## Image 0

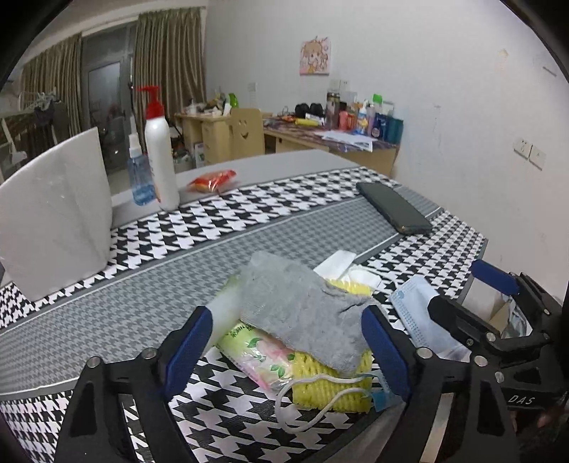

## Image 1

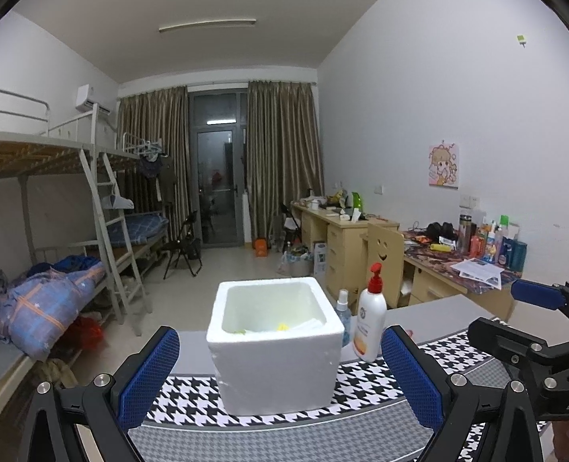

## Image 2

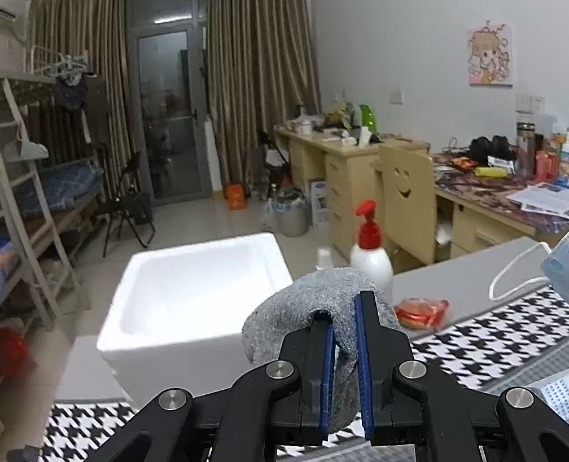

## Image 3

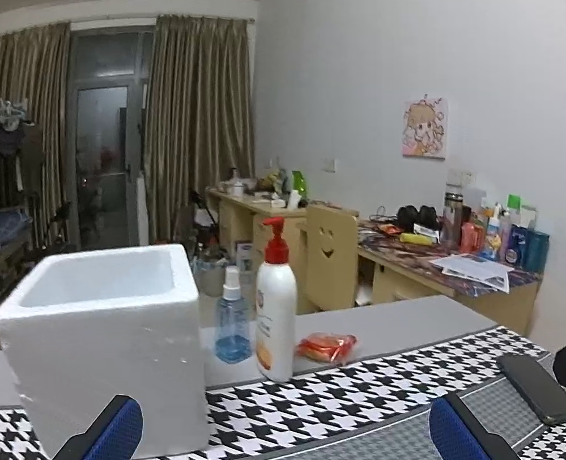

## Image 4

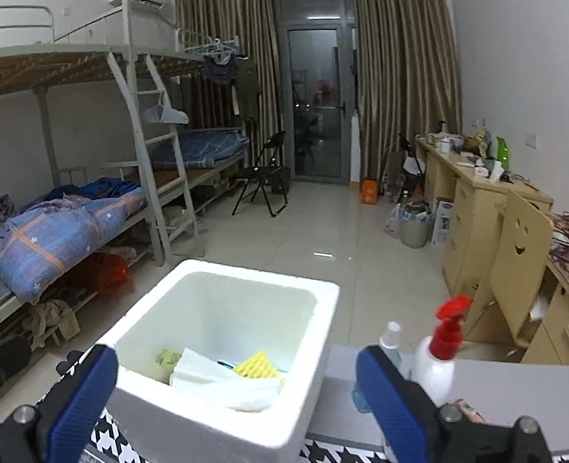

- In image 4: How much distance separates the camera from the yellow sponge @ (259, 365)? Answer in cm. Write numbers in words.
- twenty-nine centimetres
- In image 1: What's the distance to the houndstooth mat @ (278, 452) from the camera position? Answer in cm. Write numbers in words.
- twenty-three centimetres
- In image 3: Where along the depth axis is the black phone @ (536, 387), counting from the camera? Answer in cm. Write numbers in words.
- thirty-five centimetres
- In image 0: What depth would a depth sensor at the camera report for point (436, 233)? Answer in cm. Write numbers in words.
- thirty centimetres
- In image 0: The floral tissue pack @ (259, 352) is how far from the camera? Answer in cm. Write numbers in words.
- twelve centimetres
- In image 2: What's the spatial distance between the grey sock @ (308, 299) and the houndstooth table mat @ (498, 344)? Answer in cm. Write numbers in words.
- forty centimetres
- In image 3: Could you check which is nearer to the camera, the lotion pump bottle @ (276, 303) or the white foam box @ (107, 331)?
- the white foam box
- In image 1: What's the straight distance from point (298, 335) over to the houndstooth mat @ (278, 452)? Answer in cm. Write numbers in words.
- eighteen centimetres
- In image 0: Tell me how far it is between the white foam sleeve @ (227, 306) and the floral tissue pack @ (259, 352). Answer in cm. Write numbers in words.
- four centimetres
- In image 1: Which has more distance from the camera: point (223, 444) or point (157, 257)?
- point (157, 257)
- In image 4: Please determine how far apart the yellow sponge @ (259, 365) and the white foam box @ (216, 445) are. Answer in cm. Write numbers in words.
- twelve centimetres
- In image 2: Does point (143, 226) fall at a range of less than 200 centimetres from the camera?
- no
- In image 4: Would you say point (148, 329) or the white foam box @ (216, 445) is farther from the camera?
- point (148, 329)
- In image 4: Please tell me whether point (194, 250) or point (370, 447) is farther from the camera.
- point (194, 250)
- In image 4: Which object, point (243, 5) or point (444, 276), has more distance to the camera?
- point (243, 5)
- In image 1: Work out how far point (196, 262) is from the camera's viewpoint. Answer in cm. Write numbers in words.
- three hundred twenty-four centimetres
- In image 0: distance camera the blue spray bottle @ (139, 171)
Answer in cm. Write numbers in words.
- twenty-nine centimetres
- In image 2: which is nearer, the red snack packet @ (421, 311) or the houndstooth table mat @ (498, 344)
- the houndstooth table mat
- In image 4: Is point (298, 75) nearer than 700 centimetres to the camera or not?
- yes
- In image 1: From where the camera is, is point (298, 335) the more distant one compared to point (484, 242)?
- no
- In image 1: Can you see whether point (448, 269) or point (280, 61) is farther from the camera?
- point (280, 61)
